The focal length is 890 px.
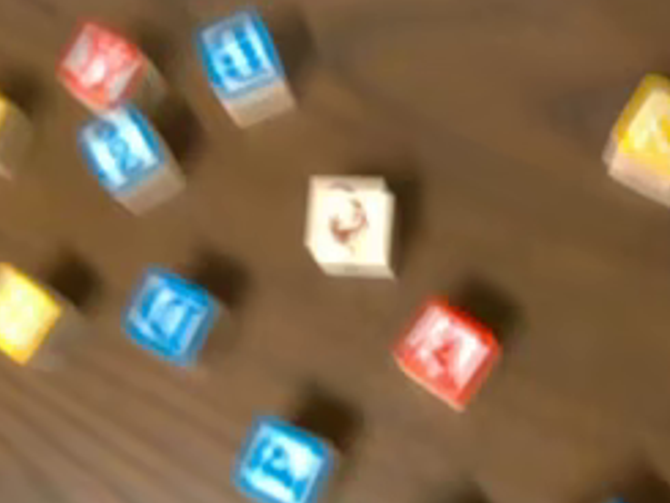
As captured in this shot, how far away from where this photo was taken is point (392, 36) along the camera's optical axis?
0.412 m

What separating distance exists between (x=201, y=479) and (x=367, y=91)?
7.39 inches

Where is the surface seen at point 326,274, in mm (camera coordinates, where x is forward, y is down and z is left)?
(390, 10, 5)

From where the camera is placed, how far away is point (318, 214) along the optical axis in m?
0.366

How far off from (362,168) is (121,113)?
0.110 m

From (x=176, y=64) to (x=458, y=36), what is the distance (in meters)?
0.133

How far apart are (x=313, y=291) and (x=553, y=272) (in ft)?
0.332

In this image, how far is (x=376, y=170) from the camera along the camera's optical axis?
398 mm

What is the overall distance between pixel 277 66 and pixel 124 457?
0.184 m

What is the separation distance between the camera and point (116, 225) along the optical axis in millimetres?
411

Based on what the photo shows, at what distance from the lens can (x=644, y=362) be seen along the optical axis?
363 mm

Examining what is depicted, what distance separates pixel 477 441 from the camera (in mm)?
365

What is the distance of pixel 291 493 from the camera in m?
0.341

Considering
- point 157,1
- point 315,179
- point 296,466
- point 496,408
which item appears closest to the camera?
point 296,466

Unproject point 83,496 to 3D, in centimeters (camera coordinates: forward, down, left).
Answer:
(38.4, 10.9, 11.2)

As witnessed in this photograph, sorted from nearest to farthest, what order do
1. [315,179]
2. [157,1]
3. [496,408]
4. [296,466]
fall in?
[296,466], [496,408], [315,179], [157,1]

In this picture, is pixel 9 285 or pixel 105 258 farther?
pixel 105 258

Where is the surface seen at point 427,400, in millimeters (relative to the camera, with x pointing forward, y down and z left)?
(371, 62, -38)

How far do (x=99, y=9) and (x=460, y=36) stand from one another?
179 millimetres

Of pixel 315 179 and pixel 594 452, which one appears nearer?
pixel 594 452

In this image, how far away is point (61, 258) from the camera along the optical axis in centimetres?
41.2

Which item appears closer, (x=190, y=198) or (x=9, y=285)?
(x=9, y=285)

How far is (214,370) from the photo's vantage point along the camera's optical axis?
1.272ft
